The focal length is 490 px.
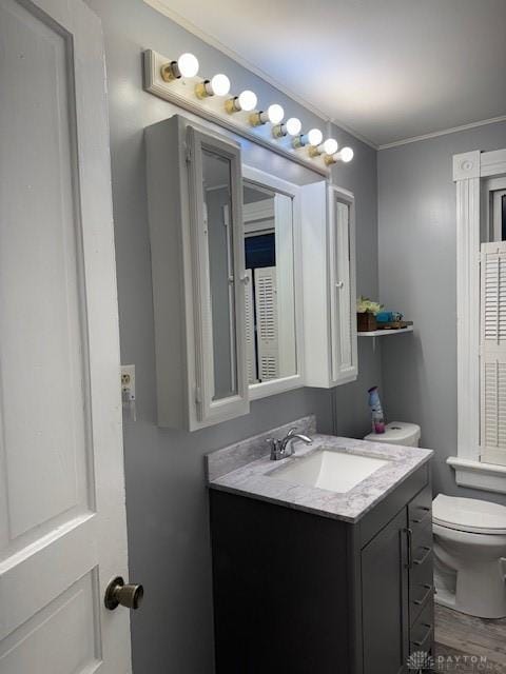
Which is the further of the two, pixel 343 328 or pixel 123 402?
pixel 343 328

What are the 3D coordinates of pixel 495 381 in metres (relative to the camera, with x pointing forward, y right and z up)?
(2.48, 1.23, -0.23)

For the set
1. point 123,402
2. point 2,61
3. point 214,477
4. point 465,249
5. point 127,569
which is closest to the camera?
point 2,61

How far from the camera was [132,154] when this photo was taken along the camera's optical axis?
137 centimetres

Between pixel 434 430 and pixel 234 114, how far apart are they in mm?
1943

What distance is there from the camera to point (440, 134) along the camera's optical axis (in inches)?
102

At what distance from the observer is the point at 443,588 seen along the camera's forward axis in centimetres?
234

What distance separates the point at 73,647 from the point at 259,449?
1131 mm

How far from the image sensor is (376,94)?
2115 mm

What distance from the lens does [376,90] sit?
81.6 inches

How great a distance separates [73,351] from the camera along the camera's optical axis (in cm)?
77

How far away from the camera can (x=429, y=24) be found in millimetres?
1604

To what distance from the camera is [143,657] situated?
1.41 m

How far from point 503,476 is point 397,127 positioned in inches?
72.7

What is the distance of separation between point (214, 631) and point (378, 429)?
127 centimetres

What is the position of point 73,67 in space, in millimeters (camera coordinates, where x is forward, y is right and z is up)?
(788, -289, 432)

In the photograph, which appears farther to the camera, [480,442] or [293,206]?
[480,442]

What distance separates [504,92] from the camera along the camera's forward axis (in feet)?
7.00

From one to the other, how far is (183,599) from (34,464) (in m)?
1.08

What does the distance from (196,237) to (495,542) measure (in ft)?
5.94

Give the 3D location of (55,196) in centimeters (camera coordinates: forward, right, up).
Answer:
(75, -30, 21)

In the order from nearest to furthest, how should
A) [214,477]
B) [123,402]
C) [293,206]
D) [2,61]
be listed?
[2,61]
[123,402]
[214,477]
[293,206]

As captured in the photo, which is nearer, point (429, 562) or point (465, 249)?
point (429, 562)
